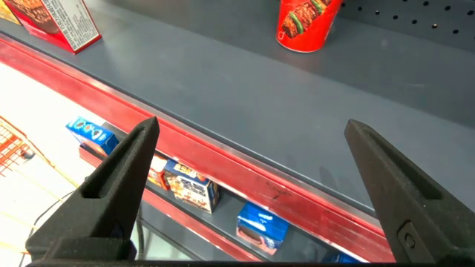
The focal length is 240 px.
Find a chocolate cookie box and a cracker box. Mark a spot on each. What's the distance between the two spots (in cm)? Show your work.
Chocolate cookie box: at (263, 228), depth ≈ 45.6 cm
Cracker box: at (194, 188), depth ≈ 52.4 cm
Offset across the image ≈ 15.4 cm
Depth offset = 52.4 − 45.6 = 6.8 cm
Total distance = √(offset across the image² + depth offset²) = √(15.4² + 6.8²) = 16.8 cm
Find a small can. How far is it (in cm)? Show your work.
Location: (306, 15)
Edges: (277, 26), (330, 26)
Span in the image = 330 − 277 = 53 px
Actual span ≈ 7.0 cm
Depth = focal length × actual span ÷ span in the image = 240 × 7.0 ÷ 53 = 31.7 cm
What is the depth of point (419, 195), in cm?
7.6
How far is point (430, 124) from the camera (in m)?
0.282
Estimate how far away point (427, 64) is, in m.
0.344
